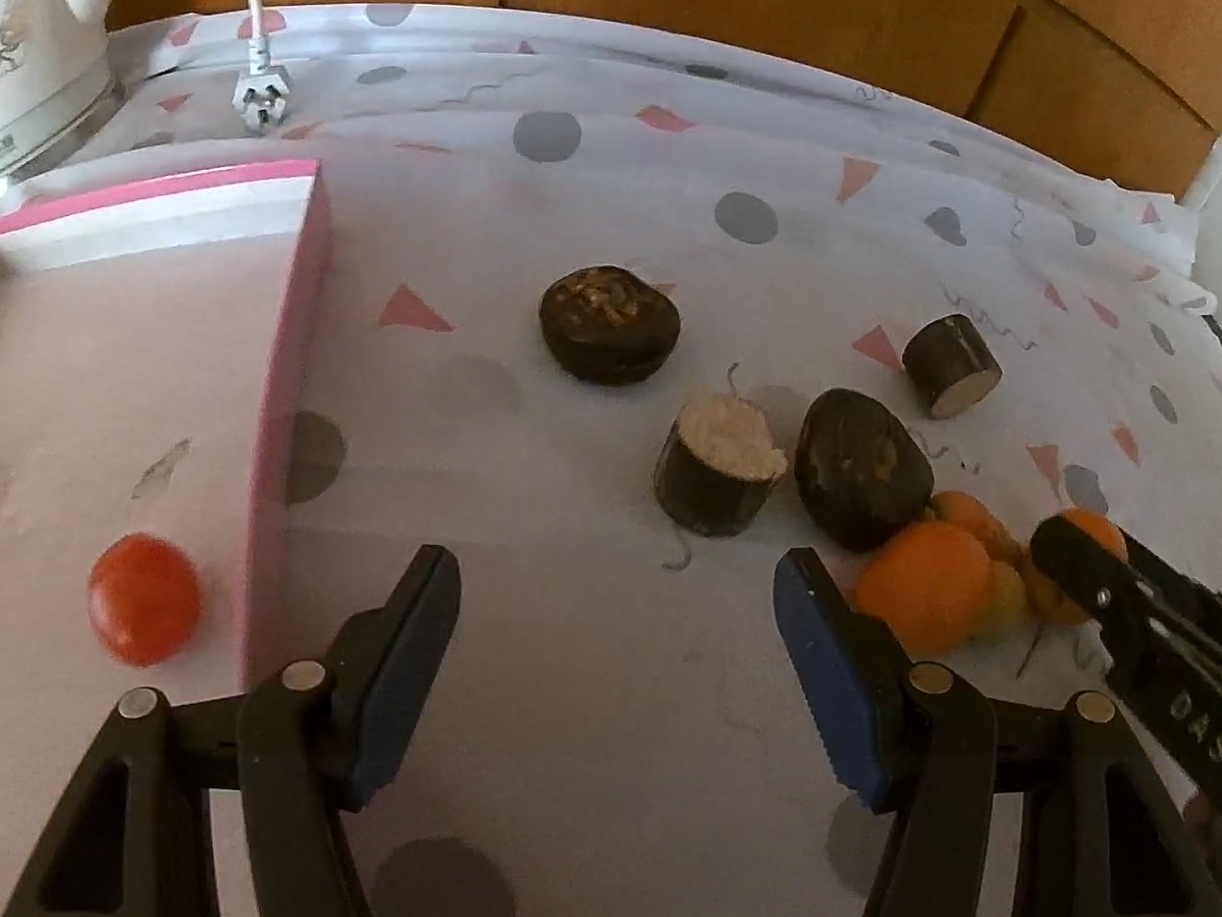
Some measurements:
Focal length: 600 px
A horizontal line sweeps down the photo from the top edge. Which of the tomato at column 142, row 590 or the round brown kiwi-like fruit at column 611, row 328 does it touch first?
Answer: the round brown kiwi-like fruit
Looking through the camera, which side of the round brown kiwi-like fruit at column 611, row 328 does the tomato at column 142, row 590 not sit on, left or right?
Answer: right
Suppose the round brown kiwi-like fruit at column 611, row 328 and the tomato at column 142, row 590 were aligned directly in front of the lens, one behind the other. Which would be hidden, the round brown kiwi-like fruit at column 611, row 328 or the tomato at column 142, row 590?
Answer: the round brown kiwi-like fruit
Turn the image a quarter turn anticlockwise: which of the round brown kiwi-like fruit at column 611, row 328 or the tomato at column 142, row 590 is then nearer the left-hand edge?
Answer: the round brown kiwi-like fruit
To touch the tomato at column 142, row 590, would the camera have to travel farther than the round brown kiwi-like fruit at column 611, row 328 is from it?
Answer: no
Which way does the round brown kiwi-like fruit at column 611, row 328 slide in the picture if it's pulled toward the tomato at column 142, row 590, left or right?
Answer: left
